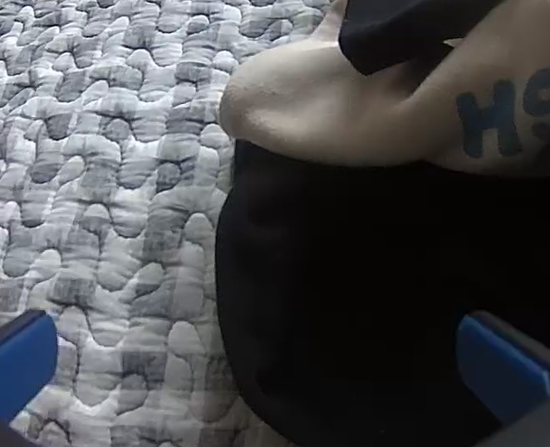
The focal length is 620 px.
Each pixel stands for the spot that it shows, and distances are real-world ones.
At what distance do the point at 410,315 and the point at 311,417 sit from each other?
47 mm

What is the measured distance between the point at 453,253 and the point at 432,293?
0.015 metres

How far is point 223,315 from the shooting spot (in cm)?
21.1

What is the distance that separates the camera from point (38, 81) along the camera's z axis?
12.57 inches

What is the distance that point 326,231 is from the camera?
21.8cm

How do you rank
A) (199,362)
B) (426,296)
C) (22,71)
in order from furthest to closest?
(22,71) > (199,362) > (426,296)

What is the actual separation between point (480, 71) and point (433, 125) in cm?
2.4

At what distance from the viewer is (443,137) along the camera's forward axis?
0.649 feet

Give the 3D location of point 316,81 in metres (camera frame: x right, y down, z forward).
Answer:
(0.016, -0.055, 0.236)

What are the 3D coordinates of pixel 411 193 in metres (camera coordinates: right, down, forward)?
(0.048, -0.010, 0.215)

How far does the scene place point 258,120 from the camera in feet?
0.788

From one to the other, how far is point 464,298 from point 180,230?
0.124 metres

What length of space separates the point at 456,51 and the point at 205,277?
5.24 inches

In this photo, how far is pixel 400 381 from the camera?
0.198 m

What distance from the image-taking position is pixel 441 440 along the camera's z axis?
193 mm

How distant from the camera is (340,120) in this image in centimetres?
22.2

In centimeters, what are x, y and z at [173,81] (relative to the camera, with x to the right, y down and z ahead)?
(-5.2, -7.2, 30.8)

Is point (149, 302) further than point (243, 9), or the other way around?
point (243, 9)

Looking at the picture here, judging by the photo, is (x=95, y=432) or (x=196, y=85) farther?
(x=196, y=85)

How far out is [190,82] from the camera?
30.9cm

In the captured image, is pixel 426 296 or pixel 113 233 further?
pixel 113 233

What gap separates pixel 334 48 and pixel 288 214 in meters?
0.070

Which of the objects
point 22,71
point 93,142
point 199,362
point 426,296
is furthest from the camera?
point 22,71
